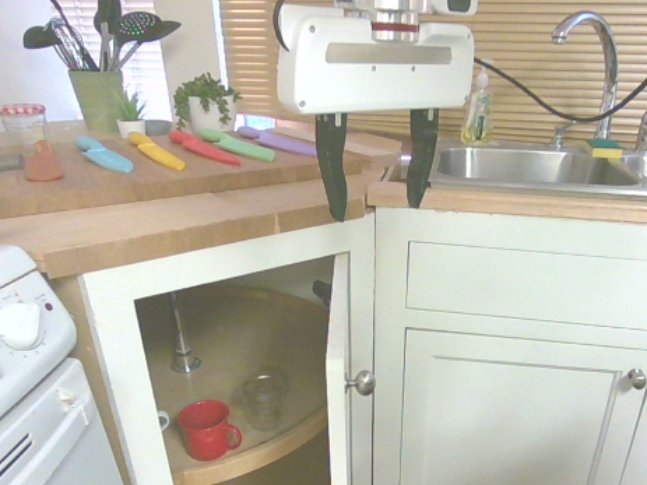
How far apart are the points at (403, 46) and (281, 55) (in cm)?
11.1
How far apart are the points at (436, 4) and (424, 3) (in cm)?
1.6
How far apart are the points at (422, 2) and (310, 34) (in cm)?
9.8
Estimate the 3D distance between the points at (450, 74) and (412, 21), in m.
0.07
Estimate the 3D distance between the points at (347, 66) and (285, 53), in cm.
5.2
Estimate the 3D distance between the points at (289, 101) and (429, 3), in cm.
14.3
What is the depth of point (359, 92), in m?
0.47
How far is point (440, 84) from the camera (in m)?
0.52
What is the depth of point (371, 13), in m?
0.45
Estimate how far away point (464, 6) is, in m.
0.48
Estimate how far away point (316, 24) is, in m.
0.43
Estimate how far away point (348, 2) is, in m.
0.44
